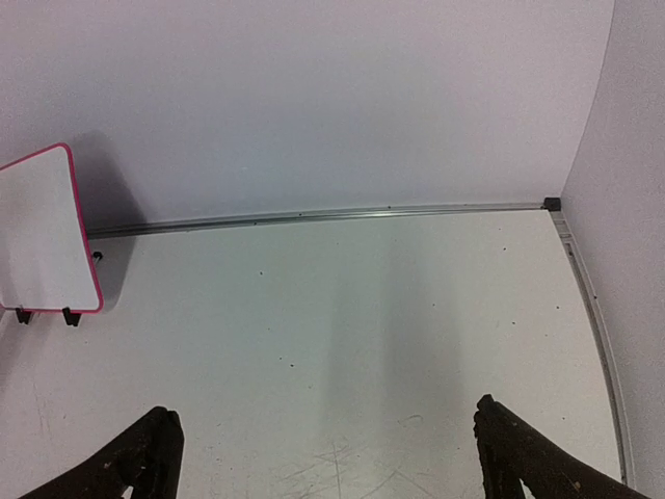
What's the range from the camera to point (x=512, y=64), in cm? Roughly 38 centimeters.
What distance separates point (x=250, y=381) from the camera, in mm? Roughly 425 millimeters.
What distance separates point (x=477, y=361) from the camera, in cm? Roughly 39 centimeters.
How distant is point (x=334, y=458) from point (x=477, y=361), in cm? Roughly 20 centimeters.
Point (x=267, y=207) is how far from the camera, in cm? Roughly 62 centimeters.
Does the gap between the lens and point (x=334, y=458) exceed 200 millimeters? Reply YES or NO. YES.
